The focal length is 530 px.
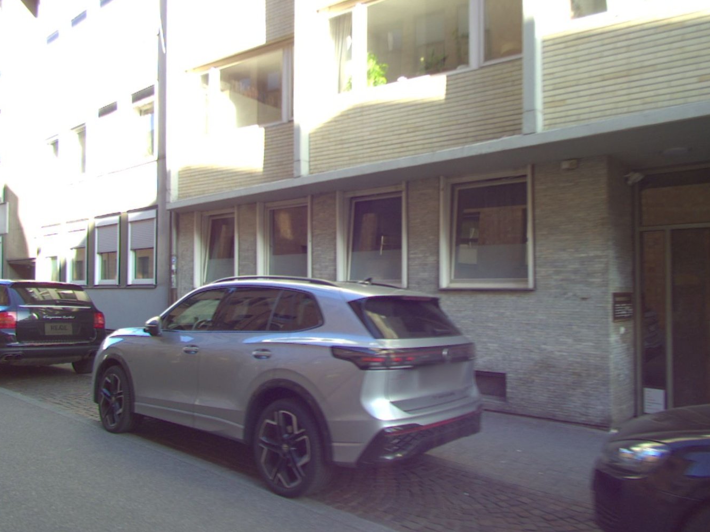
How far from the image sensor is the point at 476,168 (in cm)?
694

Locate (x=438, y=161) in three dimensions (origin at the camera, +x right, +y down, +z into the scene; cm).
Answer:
(104, -127, 669)

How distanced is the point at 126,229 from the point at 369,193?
6.73 m

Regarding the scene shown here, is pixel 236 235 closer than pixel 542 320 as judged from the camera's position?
No

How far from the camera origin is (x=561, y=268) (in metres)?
6.40

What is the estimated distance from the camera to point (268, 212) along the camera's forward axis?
31.0 ft

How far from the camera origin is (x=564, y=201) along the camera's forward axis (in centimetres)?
640

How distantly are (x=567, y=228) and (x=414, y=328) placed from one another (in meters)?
3.30

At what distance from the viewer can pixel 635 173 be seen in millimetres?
6431

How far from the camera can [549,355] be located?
21.0ft

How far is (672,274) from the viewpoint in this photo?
6439 mm

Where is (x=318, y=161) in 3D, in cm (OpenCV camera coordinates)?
(-56, -156, 809)

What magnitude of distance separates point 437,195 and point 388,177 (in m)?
0.74

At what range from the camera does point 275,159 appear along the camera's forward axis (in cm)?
915

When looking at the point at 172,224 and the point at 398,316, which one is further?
the point at 172,224

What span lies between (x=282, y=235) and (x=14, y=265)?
11938 millimetres

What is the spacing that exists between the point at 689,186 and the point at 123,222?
452 inches

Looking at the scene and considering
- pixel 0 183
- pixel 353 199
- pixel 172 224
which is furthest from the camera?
pixel 0 183

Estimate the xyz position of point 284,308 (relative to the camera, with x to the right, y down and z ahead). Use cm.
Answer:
(-60, 36, 454)

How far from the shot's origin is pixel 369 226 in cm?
858

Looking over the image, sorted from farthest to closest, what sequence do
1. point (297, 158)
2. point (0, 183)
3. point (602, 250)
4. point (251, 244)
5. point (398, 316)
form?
point (0, 183) > point (251, 244) > point (297, 158) > point (602, 250) > point (398, 316)

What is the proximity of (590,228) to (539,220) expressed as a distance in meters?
0.60

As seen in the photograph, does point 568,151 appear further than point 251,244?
No
